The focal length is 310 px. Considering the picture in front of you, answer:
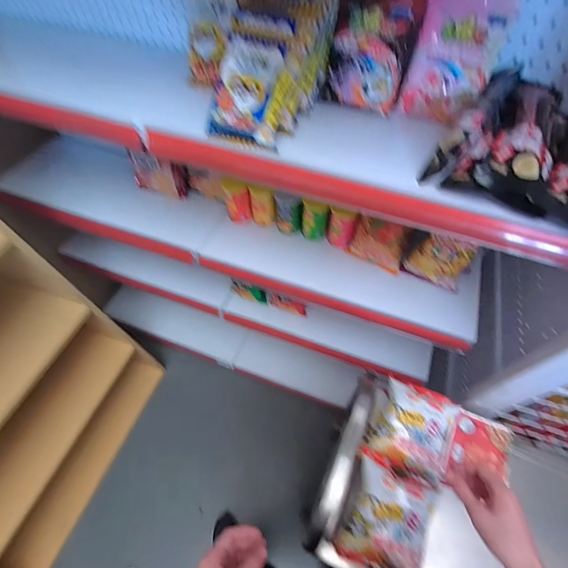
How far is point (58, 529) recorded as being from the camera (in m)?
1.20

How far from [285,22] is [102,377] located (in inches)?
47.28

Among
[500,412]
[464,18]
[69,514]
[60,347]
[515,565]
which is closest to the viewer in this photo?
[515,565]

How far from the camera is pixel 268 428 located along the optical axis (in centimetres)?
142.8

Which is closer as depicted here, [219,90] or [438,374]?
[219,90]

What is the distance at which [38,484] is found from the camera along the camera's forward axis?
3.403 feet

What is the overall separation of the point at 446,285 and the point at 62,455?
1358 mm

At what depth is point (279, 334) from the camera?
40.31 inches

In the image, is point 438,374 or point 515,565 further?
point 438,374

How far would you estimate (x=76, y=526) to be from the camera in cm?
125.6

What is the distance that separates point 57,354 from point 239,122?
898mm

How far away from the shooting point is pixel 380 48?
1.743 feet

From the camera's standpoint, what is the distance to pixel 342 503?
23.68 inches

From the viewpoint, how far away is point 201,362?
1509mm

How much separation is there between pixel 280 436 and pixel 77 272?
43.89 inches

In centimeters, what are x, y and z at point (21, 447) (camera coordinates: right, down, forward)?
(-79.0, 50.2, 96.0)

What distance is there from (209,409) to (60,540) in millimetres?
708

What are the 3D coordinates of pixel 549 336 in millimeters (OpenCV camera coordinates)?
(522, 105, 579)

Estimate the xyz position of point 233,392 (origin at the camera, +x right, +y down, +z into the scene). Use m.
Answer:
(-0.233, 0.528, 1.476)

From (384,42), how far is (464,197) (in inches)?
11.59

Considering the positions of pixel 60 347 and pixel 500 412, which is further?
pixel 60 347

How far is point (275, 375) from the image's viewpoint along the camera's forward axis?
4.729ft

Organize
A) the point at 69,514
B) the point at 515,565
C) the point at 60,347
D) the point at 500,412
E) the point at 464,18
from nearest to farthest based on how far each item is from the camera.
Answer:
the point at 515,565
the point at 464,18
the point at 500,412
the point at 60,347
the point at 69,514
